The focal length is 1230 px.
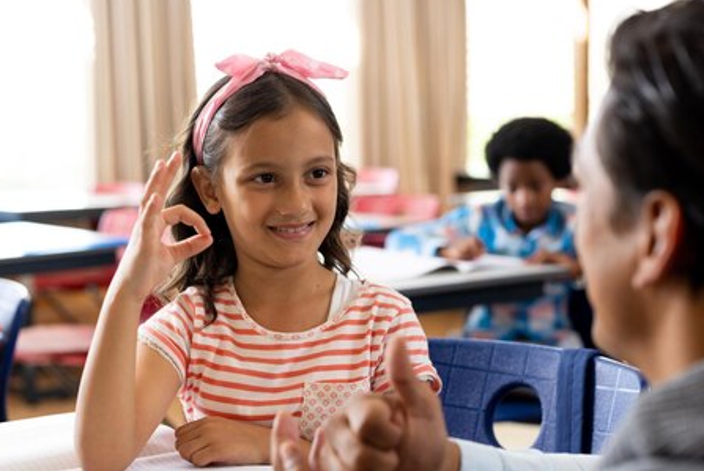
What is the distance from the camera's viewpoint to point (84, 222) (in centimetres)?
606

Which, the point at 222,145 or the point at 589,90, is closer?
the point at 222,145

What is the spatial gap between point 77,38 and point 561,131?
334 cm

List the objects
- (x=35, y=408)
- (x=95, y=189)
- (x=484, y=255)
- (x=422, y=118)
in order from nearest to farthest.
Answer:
(x=484, y=255), (x=35, y=408), (x=95, y=189), (x=422, y=118)

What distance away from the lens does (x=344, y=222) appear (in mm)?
2005

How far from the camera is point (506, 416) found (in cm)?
290

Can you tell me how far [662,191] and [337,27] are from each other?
265 inches

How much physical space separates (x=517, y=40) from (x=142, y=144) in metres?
3.06

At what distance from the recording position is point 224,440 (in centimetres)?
147

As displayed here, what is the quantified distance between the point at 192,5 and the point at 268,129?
5.24m

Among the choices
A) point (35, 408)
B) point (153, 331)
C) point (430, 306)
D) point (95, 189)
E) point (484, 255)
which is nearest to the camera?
point (153, 331)

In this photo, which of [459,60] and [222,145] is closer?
[222,145]

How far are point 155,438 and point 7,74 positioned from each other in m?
4.99

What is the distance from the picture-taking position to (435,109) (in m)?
7.94

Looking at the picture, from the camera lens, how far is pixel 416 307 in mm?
3094

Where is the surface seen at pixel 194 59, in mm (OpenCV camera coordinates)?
(-862, -966, 6775)

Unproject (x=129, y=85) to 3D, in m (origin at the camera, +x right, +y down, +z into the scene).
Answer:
(-1.17, -0.79, 6.53)

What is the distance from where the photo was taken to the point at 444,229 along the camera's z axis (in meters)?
3.92

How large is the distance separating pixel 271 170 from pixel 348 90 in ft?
19.0

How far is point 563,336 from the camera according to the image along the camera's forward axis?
11.7 ft

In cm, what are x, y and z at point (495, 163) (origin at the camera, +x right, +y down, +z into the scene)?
(46, -23, 396)

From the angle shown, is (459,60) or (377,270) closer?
(377,270)

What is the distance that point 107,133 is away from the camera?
6.49 meters
